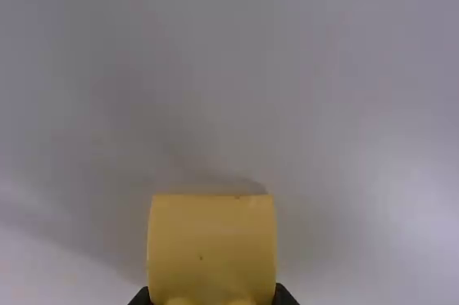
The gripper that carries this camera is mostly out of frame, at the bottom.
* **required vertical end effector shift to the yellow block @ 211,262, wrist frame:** up: 2cm
